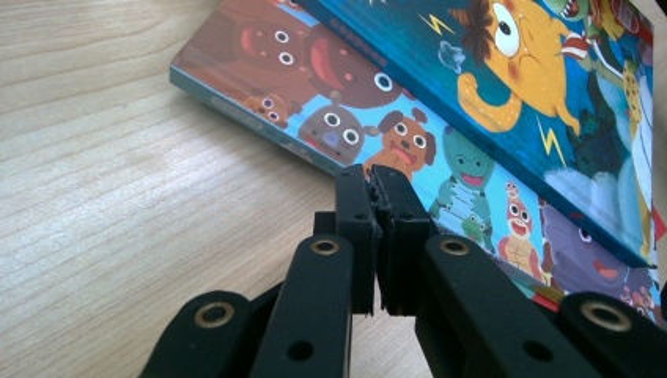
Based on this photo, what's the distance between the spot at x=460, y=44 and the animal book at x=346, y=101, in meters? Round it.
0.08 m.
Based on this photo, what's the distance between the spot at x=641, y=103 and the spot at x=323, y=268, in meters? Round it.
0.29 m.
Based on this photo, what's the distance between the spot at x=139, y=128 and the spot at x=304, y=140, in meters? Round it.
0.06 m.
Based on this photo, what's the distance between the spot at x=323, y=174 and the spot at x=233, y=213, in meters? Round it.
0.04 m.
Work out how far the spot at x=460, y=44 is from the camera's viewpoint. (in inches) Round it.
7 in.
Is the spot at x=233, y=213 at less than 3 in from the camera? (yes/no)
No.
